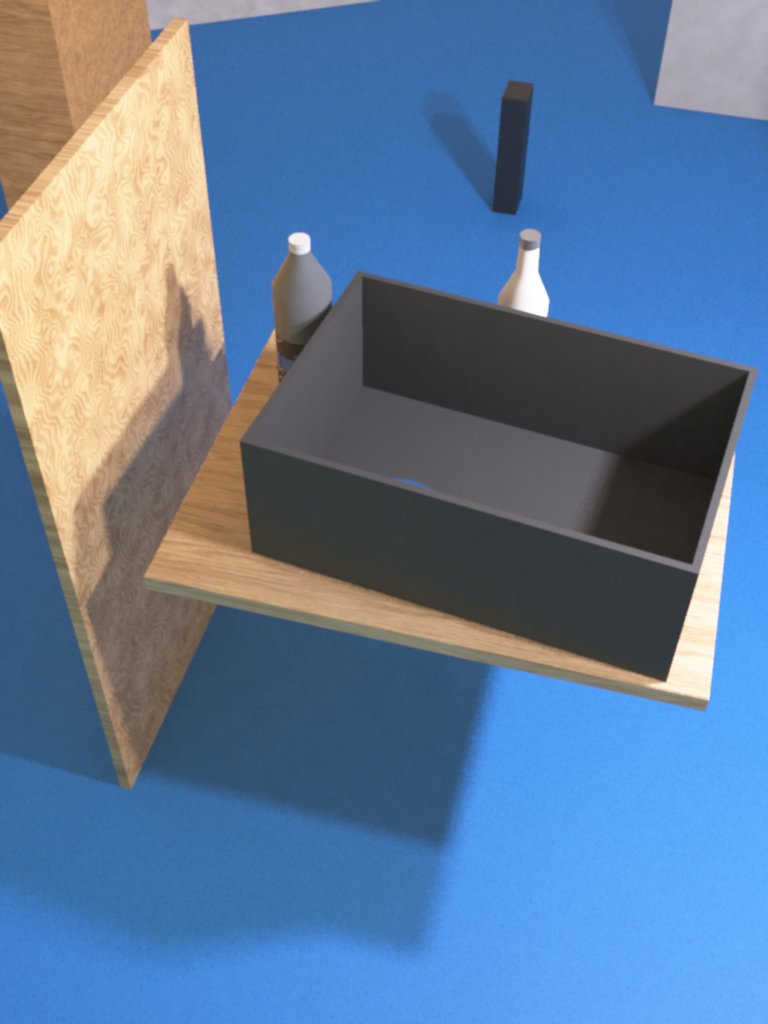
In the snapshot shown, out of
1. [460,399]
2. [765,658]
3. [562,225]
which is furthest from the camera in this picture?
[562,225]

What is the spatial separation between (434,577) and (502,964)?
2.416 ft

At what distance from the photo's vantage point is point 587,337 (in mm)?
1743

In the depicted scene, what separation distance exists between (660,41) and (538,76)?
0.502 metres

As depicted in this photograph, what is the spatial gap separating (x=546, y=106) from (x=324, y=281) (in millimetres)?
2344

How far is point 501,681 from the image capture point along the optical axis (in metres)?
2.337

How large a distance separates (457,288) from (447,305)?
1.416 meters

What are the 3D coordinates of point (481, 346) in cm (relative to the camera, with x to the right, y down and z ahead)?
(14.6, -24.9, 182.9)

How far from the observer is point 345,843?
210.4cm

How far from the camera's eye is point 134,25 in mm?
2839

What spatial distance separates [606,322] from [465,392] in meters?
1.297

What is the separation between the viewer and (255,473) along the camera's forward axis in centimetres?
161.2

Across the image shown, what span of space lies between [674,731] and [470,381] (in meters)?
0.824

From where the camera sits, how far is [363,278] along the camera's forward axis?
1824 millimetres

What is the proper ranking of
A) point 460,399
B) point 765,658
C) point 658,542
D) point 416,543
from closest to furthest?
point 416,543 < point 658,542 < point 460,399 < point 765,658

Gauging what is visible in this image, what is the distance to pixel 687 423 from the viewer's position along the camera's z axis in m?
1.783

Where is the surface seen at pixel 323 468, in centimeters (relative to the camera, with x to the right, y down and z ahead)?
(-7.7, -5.5, 155.3)

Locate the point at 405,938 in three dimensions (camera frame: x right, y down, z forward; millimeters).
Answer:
(35, 697, 1989)

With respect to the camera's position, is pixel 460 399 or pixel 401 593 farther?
pixel 460 399

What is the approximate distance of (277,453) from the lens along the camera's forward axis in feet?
5.139

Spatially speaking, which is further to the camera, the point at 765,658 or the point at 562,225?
the point at 562,225

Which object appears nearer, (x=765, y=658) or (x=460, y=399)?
(x=460, y=399)

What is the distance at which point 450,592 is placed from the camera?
1630 millimetres
